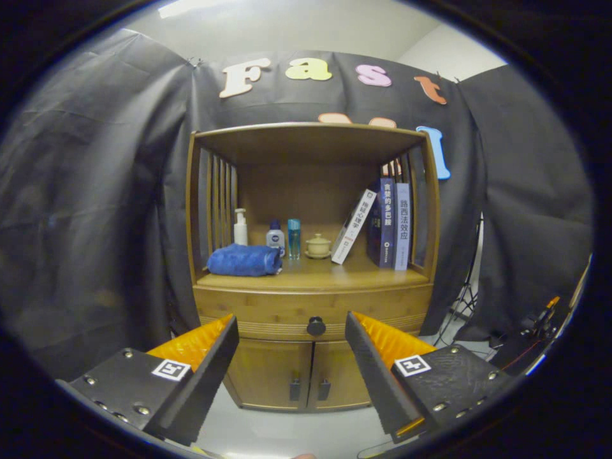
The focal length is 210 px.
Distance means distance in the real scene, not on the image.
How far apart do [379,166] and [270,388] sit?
39.50 inches

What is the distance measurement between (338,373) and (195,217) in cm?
61.9

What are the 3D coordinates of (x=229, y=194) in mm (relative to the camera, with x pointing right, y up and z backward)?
(-265, 143, -682)

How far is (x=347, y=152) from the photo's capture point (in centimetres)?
63.7

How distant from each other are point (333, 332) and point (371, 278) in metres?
0.173

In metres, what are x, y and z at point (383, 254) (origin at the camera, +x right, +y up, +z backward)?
(0.218, -0.077, -0.555)

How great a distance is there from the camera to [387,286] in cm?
42.2

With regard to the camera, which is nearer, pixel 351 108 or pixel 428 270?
pixel 428 270

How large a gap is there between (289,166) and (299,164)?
45mm

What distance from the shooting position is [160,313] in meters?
0.686

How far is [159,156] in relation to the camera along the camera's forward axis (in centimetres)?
69.7

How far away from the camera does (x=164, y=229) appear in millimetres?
750

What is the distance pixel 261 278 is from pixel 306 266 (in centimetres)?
17.3

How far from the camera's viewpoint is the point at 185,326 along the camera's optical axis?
817mm

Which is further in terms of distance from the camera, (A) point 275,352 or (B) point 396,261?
(B) point 396,261

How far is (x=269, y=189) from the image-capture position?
0.830m

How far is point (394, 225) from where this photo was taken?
1.774ft

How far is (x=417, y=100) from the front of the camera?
870 mm

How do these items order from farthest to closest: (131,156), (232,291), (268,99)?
(268,99)
(131,156)
(232,291)

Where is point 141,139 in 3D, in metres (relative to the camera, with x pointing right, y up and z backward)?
(-0.639, 0.424, -0.553)

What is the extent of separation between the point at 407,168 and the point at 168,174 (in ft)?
3.071

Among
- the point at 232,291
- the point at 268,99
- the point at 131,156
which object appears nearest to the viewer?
the point at 232,291

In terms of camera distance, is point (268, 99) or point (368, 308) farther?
point (268, 99)
